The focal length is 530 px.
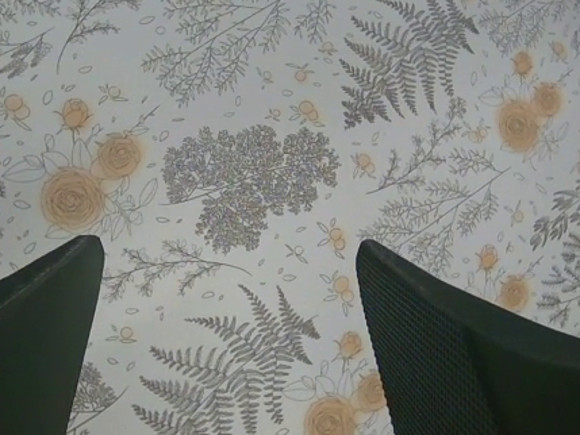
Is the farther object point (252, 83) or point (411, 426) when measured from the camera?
point (252, 83)

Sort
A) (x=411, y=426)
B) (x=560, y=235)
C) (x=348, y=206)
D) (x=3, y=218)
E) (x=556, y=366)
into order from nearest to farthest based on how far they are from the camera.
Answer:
(x=556, y=366) → (x=411, y=426) → (x=3, y=218) → (x=348, y=206) → (x=560, y=235)

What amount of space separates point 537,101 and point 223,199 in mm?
295

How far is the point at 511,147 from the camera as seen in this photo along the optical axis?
0.464m

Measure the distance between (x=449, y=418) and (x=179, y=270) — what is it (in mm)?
279

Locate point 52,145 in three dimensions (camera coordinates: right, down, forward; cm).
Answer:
(-15.2, -4.6, 32.3)

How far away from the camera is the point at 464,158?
1.458 ft

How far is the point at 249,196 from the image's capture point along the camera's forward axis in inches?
14.67

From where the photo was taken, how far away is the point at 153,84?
1.146 ft

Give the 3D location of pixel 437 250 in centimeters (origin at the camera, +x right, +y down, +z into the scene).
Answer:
(11.4, 2.5, 43.0)

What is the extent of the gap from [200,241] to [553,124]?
33.0 cm

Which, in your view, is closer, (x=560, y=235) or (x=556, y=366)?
(x=556, y=366)

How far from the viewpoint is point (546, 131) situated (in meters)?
0.479

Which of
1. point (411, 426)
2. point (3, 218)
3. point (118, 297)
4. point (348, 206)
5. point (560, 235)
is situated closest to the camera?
point (411, 426)

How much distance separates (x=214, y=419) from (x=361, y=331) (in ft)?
0.403

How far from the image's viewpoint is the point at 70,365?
12.3 cm

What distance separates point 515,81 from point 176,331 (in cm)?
35.0

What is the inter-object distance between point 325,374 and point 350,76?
0.222m

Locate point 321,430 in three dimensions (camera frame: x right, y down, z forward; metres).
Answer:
(0.021, 0.149, 0.386)

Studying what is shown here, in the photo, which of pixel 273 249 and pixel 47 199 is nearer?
pixel 47 199

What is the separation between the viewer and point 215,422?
0.357m

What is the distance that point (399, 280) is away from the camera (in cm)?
11.5

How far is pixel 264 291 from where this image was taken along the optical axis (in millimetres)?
374
